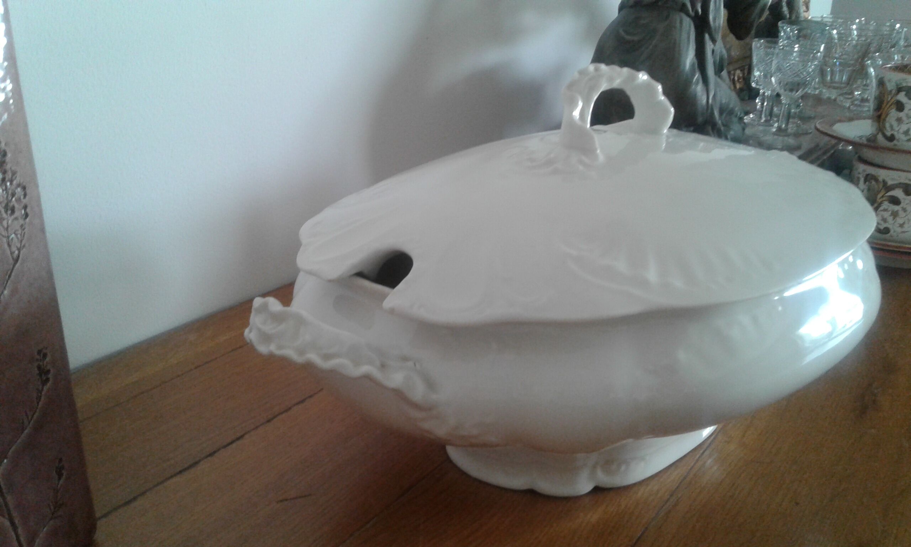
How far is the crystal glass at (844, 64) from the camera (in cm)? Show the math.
Edge pixels: (852, 24), (833, 97)
Actual span ≈ 11.8 cm
Apparent span = √((852 - 833)² + (97 - 24)²) = 75 px
Focal length ≈ 760 px
Distance = focal length × actual span / apparent span = 760 × 11.8 / 75 = 119.6 cm
